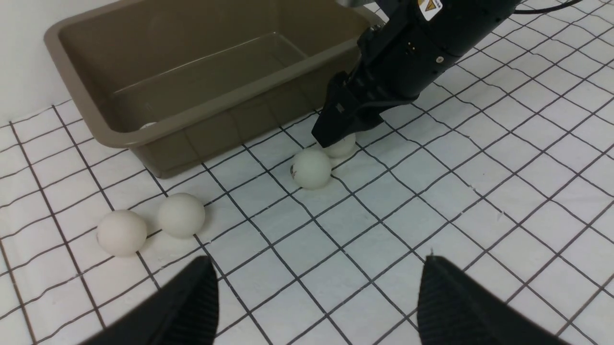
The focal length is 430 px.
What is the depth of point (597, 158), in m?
0.45
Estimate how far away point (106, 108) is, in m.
0.46
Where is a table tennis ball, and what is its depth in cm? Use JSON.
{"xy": [122, 226], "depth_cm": 36.2}
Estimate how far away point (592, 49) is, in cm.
56.5
